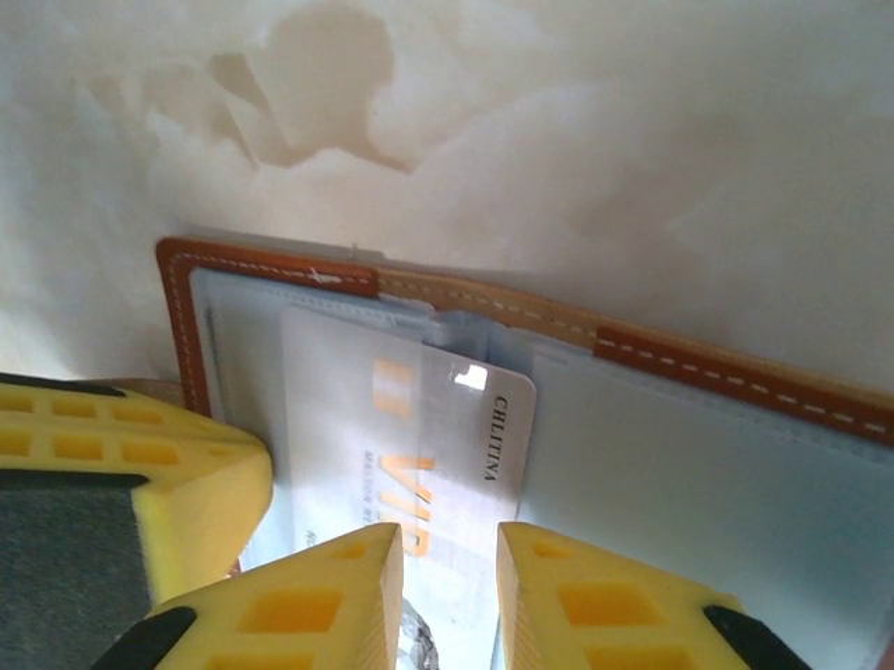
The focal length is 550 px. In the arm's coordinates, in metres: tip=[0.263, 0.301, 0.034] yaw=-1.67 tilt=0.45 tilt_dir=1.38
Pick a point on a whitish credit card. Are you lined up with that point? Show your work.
Whitish credit card: at (419, 447)
Where the gripper would land: (488, 489)
Gap right in the image ≈ -0.015 m
Gap up in the image ≈ 0.006 m
Image right, in the arm's axes = (cos(yaw), sin(yaw)) = (cos(-1.67), sin(-1.67)) = (-0.099, -0.995)
Image up, in the arm's axes = (-sin(yaw), cos(yaw)) = (0.995, -0.099)
Move = gap right · image right + gap up · image up = -0.015 · (-0.099, -0.995) + 0.006 · (0.995, -0.099) = (0.007, 0.014) m
New position = tip + move = (0.263, 0.301) + (0.007, 0.014) = (0.270, 0.315) m
Length of the move = √(0.007² + 0.014²) = 0.016 m
Lined up (within 0.02 m)? 0.016 < 0.02, so yes
